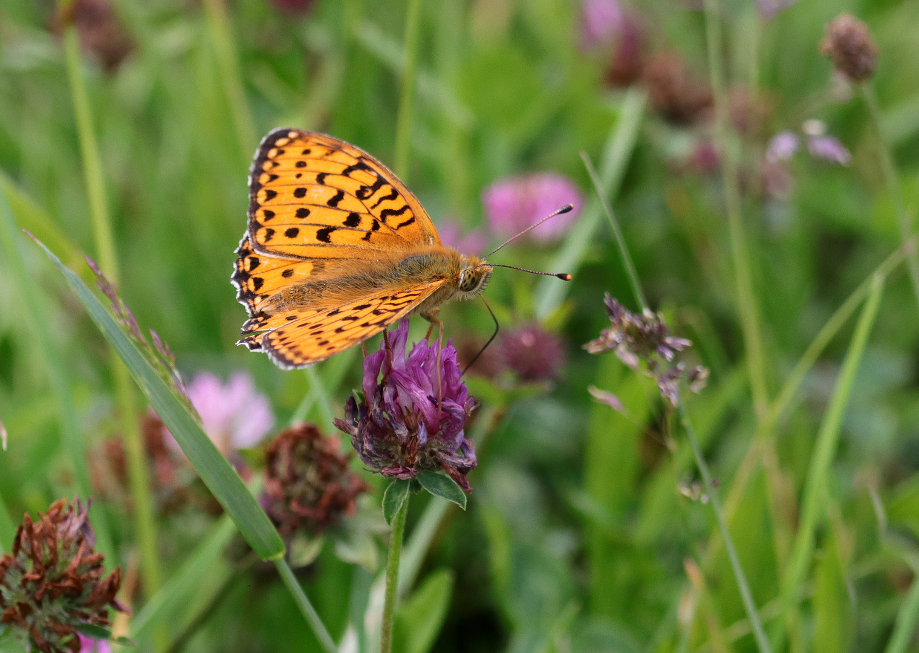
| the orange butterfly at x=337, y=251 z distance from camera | 18.0 centimetres |
